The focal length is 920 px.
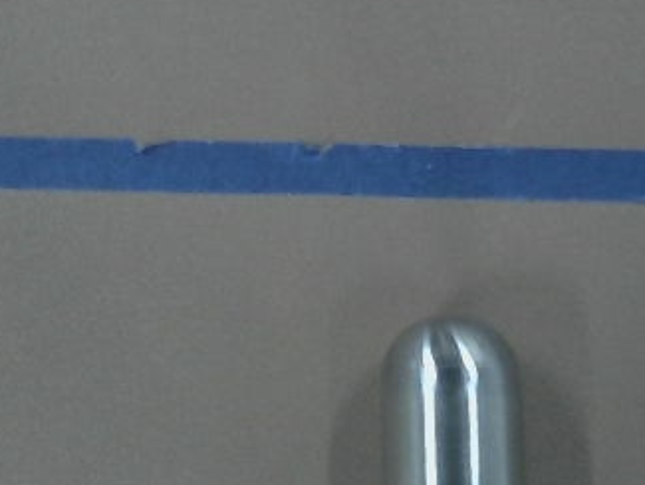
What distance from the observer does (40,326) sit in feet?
0.591

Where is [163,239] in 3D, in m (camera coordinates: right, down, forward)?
(-0.030, 0.000, 0.179)

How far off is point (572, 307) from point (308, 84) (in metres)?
0.065

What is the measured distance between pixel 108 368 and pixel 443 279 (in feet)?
0.214

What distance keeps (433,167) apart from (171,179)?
0.162 ft

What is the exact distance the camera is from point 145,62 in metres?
0.182

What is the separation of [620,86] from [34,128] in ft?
0.363

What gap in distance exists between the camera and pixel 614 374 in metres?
0.166

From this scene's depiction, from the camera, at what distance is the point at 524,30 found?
17.4 centimetres

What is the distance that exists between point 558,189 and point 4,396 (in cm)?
11.1

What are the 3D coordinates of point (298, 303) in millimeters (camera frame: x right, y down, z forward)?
(-4, 11, 175)

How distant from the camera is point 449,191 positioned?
0.567 ft

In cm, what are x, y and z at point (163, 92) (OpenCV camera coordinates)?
(-2.9, -2.8, 18.1)

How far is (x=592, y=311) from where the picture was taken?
0.167 meters

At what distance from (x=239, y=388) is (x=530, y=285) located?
0.190ft

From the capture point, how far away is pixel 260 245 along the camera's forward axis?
0.579 ft

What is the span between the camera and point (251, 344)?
0.175 metres

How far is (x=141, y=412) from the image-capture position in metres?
0.177
